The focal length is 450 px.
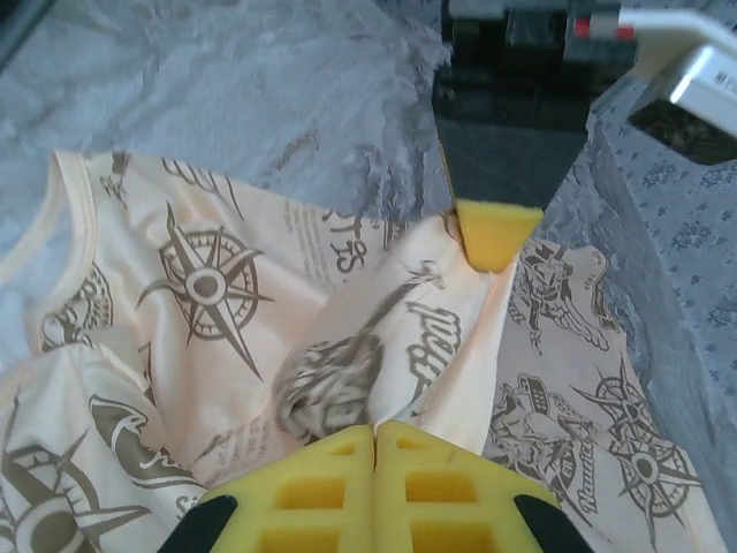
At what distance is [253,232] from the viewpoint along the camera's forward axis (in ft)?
1.038

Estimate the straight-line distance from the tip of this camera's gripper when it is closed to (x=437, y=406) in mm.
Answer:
39

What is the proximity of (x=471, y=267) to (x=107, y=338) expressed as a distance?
16.1cm

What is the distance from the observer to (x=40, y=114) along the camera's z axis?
291mm

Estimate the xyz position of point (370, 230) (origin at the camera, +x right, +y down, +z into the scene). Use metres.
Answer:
(0.000, -0.038, 0.370)

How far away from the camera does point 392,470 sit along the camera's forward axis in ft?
0.233

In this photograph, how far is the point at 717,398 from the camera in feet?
1.587

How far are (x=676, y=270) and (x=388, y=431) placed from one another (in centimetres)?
65.3

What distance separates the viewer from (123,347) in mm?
195

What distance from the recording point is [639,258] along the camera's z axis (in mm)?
563

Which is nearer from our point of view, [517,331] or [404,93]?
[517,331]

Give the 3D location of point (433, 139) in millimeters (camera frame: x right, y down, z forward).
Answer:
(69, -148, 486)

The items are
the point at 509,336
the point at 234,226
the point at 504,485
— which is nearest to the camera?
the point at 504,485

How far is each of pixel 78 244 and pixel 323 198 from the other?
0.181 m

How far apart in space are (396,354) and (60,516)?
5.81 inches

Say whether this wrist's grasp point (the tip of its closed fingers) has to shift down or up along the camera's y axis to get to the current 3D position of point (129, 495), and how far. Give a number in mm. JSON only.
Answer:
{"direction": "down", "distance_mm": 43}

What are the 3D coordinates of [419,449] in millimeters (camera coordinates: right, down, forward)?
(9, 31, 79)

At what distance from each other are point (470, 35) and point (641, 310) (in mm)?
454

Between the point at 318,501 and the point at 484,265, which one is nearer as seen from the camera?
the point at 318,501

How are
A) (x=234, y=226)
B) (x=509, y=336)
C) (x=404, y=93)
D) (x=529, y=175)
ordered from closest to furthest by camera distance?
(x=529, y=175) < (x=234, y=226) < (x=509, y=336) < (x=404, y=93)

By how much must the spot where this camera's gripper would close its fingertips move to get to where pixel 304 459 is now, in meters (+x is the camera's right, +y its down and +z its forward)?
(-0.012, -0.005, -0.018)

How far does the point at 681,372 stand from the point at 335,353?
49.1 cm

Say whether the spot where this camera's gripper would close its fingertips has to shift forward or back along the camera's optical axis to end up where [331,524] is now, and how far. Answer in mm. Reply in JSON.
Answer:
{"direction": "back", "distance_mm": 35}

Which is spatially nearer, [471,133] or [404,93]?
[471,133]

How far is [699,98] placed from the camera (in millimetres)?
165

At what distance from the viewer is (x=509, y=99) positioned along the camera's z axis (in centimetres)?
17.8

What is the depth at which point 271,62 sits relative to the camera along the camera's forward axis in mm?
428
